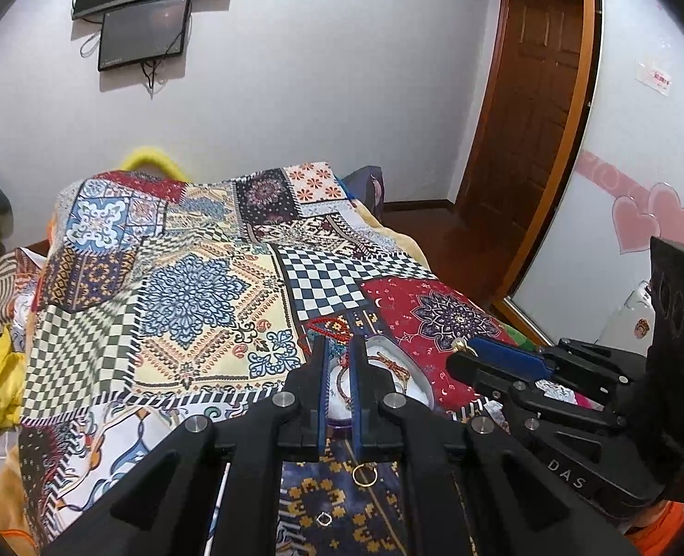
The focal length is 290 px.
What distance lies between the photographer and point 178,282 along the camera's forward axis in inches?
11.56

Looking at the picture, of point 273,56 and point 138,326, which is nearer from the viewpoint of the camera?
point 138,326

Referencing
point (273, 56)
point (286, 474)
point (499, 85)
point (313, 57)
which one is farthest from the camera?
point (499, 85)

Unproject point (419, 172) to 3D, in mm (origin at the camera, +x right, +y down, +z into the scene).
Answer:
(542, -735, 1847)

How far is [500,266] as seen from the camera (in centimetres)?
173.7

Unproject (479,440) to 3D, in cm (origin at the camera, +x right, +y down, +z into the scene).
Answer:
(3.7, 4.4, 6.1)

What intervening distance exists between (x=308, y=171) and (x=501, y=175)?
1.54 meters

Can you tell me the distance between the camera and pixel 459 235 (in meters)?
1.90

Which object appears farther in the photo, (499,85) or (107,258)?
(499,85)

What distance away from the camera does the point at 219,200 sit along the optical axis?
650 mm

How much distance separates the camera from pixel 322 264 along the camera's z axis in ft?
1.25

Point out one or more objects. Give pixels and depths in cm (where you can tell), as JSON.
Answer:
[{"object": "patchwork bedspread", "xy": [193, 299], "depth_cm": 28.1}, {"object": "red bead necklace", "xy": [324, 330]}, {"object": "heart-shaped jewelry box", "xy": [415, 382], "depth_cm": 22.8}]

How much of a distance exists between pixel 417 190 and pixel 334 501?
6.698 ft

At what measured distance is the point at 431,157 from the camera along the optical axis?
71.15 inches

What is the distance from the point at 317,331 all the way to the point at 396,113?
63.03 inches

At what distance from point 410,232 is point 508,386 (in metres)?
1.76

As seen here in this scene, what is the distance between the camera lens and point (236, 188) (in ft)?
2.30

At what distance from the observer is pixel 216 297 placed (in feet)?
0.94
